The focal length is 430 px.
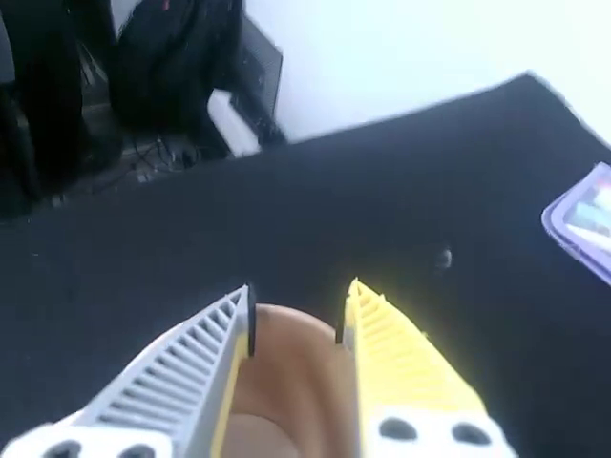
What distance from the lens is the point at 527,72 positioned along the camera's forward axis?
530mm

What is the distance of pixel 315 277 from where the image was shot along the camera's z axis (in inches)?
13.64

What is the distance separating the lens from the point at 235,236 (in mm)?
361

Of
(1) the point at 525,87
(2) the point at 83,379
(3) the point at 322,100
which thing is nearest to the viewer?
(2) the point at 83,379

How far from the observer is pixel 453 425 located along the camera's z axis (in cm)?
7.5

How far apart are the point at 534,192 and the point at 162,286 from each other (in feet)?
1.181

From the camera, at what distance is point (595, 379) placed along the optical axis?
1.081 feet

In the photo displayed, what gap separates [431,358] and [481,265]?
1.018 ft

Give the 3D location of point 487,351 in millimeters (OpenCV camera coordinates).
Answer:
(147, 98, 332)

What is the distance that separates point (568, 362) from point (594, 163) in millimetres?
240

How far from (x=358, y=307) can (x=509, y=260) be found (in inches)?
12.51

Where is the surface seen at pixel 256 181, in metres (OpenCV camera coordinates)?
(-0.035, -0.038, 0.395)

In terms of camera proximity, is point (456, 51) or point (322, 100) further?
point (322, 100)

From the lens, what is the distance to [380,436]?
75 millimetres

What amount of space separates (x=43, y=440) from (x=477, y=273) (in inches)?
14.14

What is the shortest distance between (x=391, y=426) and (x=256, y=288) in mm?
263

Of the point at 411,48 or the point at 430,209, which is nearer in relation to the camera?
the point at 430,209

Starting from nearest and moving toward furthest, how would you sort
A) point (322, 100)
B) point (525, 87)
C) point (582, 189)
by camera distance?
1. point (582, 189)
2. point (525, 87)
3. point (322, 100)

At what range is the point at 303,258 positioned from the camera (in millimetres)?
356

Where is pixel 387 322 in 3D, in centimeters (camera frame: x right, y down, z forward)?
(2.3, 2.4, 10.8)

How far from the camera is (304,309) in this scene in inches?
13.02

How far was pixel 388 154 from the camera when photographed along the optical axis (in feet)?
1.427

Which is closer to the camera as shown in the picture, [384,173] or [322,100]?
[384,173]
